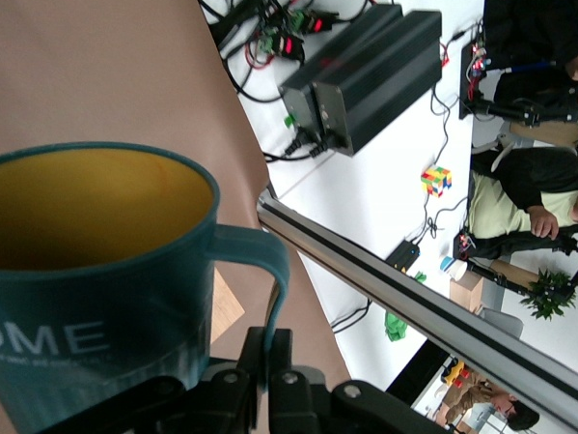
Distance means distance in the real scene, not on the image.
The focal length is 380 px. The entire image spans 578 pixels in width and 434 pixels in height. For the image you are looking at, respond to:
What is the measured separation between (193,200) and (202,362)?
0.197 feet

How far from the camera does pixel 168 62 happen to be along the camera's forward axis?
44.8 centimetres

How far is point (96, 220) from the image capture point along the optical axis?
154 mm

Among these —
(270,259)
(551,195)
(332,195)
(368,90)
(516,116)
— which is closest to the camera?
(270,259)

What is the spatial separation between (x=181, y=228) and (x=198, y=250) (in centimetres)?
3.8

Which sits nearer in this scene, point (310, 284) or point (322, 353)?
point (310, 284)

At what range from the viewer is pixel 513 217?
175.4 centimetres

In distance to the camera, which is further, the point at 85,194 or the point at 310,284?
the point at 310,284

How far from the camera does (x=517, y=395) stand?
35.6 cm

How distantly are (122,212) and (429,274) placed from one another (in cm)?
131.6

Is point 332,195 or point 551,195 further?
point 551,195

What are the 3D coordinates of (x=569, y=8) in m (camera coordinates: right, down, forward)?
(0.911, -0.676, 1.208)

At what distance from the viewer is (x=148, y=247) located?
0.160m

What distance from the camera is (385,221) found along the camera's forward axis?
3.217 feet

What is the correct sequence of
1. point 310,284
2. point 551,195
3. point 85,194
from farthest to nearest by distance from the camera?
point 551,195 > point 310,284 > point 85,194

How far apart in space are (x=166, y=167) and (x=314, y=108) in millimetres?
456

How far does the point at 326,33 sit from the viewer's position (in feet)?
1.962

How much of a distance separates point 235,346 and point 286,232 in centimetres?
30.4

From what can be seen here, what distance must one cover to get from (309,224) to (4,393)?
48.2cm

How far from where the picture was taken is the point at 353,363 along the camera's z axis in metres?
1.189

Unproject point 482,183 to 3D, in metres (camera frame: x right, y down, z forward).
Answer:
(0.937, -0.163, 1.792)

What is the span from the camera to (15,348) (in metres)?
0.093

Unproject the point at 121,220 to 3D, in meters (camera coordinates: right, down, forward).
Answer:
(-0.070, 0.002, 0.156)
